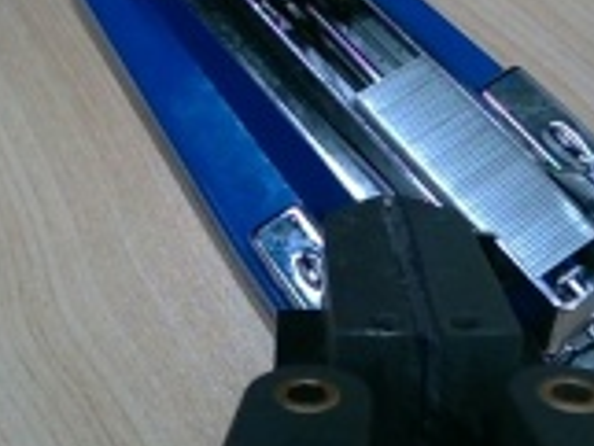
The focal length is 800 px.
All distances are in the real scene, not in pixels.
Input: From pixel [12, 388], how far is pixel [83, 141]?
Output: 1.9 in
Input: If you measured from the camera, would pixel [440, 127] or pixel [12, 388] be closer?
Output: pixel [440, 127]
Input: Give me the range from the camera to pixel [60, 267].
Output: 5.6 in
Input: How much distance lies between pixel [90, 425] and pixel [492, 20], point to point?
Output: 4.2 in
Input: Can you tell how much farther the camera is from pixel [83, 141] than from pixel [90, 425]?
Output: 1.0 in
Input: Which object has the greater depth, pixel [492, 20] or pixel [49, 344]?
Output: pixel [492, 20]
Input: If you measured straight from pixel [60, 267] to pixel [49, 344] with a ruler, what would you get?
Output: 0.6 in
